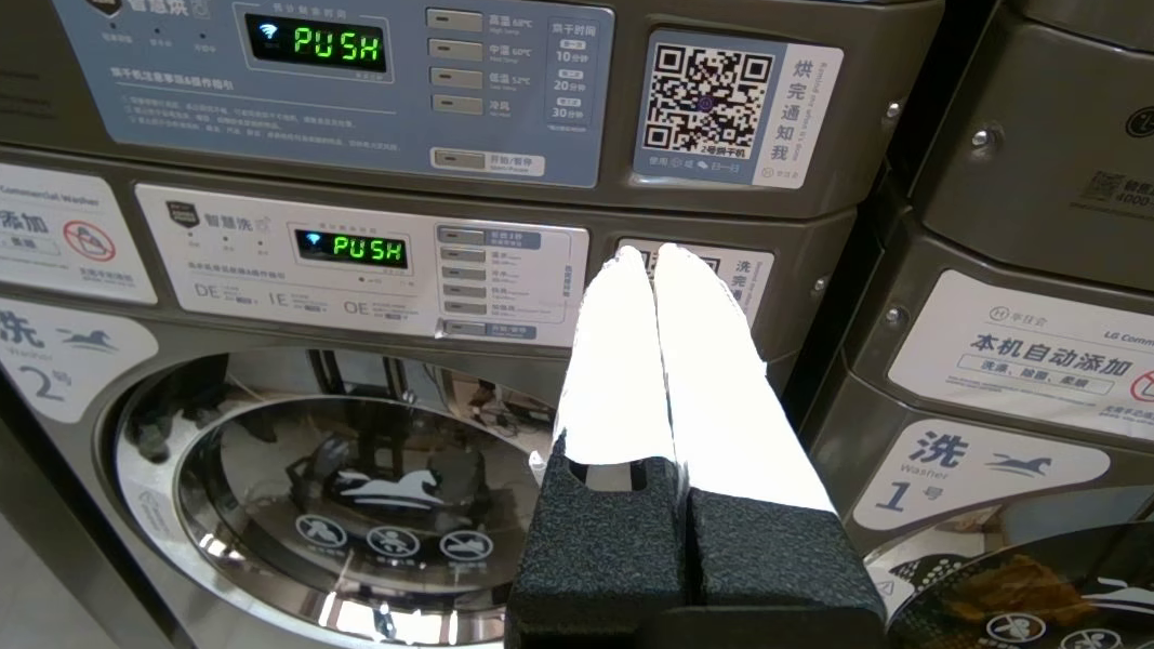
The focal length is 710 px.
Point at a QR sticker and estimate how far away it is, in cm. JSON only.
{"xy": [707, 84], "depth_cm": 37.6}
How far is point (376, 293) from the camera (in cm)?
47.9
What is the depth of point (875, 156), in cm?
41.9
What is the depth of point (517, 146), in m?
0.398
